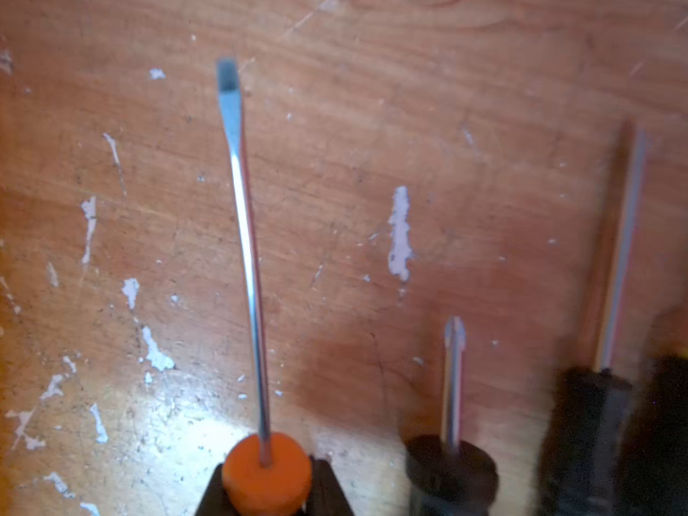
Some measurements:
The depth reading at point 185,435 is 11.5 cm.
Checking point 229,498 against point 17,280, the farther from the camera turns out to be point 17,280.
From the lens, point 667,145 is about 13.4 cm away.
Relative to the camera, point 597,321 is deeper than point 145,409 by 2.1 cm.
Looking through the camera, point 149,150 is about 10.9 cm away.
